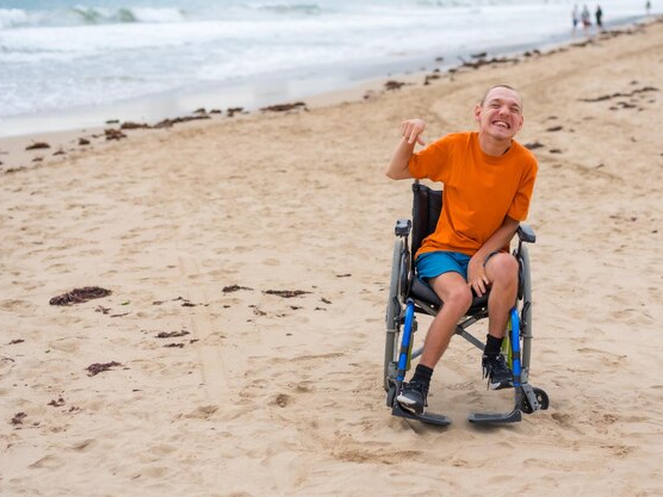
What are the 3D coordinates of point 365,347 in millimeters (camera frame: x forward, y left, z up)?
(5099, -199, -578)

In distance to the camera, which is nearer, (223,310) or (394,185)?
(223,310)

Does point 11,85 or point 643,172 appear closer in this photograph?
point 643,172

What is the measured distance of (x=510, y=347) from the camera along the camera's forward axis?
13.2ft

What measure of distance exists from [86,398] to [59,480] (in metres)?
0.82

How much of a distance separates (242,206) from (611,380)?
471cm

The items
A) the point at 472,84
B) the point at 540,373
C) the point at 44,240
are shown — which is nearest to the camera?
the point at 540,373

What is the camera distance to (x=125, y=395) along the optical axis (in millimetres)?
4401

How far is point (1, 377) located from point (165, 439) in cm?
125

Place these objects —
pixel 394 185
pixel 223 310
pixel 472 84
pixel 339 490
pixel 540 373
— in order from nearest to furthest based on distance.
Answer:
pixel 339 490 → pixel 540 373 → pixel 223 310 → pixel 394 185 → pixel 472 84

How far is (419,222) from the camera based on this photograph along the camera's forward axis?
432 cm

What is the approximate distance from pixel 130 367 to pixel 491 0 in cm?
7418

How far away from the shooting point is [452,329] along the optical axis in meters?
3.88

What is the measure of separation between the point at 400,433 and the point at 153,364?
5.12 feet

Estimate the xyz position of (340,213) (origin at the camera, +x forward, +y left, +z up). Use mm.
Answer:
(8203, -84, 325)

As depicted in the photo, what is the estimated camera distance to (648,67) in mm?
17446

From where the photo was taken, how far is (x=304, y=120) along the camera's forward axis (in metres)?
13.7

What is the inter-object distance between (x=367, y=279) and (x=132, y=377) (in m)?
2.19

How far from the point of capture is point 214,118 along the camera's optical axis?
570 inches

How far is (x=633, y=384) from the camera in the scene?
4491 millimetres

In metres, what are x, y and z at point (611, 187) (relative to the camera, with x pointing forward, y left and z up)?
(8.86, -2.85, 0.62)

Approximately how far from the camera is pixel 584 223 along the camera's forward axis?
25.2ft

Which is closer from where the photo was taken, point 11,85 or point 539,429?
point 539,429
